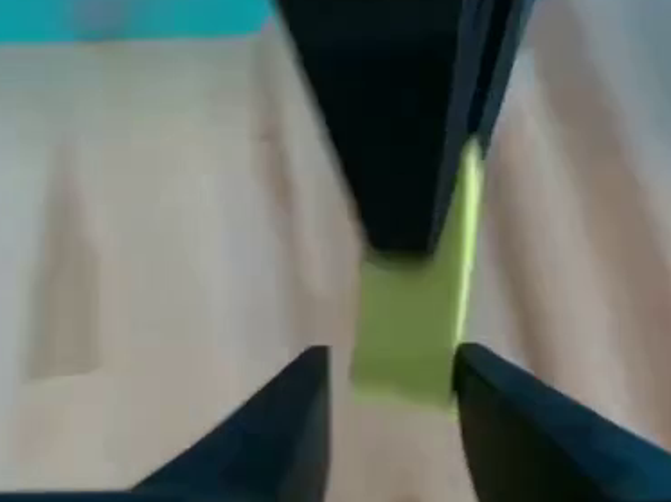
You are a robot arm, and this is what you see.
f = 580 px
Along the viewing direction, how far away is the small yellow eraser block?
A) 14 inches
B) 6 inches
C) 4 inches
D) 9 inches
C)
